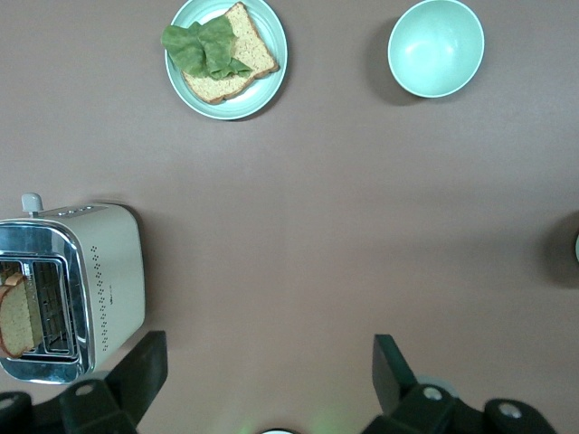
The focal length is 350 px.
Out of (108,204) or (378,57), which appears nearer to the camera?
(378,57)

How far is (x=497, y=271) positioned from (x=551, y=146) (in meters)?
0.223

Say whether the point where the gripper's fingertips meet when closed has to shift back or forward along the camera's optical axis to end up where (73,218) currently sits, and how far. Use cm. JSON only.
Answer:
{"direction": "forward", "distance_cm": 34.0}

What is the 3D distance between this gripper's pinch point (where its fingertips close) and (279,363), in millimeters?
554

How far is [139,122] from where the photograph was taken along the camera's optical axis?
1.999 feet

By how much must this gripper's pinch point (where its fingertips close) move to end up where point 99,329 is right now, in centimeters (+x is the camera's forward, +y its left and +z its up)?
(35.0, 27.5, -9.9)

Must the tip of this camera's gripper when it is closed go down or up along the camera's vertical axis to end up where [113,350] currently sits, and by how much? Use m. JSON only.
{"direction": "down", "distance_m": 0.147}

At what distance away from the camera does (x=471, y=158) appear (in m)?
0.575

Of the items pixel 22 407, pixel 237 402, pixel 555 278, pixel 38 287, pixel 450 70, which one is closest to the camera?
pixel 22 407

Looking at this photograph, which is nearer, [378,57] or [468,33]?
[468,33]

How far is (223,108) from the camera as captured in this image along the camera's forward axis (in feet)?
1.916

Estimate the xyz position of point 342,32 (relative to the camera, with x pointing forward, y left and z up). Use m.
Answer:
(0.556, -0.080, 0.302)

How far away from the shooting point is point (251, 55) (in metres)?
0.550

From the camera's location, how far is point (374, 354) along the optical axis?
0.482 feet

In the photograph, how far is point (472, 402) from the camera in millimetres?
657

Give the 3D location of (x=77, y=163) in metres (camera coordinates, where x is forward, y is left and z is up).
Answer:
(0.632, 0.391, 0.105)

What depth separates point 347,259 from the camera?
0.625 m

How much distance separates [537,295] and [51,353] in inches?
31.28

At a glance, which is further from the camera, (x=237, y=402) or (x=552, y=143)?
(x=237, y=402)

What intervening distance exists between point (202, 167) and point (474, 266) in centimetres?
50.7

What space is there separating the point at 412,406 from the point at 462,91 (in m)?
0.578

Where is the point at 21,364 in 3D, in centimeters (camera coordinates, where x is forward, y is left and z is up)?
(51.8, 40.4, -21.5)

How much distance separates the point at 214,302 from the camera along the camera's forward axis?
2.177 ft

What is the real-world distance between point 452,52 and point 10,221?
2.236 ft

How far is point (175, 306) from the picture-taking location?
2.207 ft

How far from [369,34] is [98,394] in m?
0.597

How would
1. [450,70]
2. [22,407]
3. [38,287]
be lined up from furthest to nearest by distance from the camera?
[450,70] → [38,287] → [22,407]
